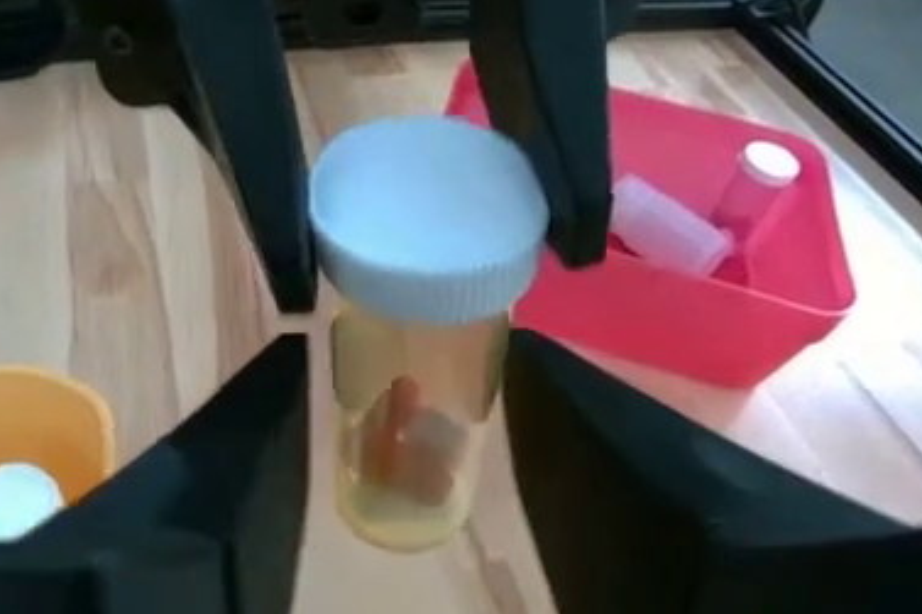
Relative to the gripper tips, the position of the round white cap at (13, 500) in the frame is lower.
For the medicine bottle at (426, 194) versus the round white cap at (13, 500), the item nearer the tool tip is the medicine bottle.
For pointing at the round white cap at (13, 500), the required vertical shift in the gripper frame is down.
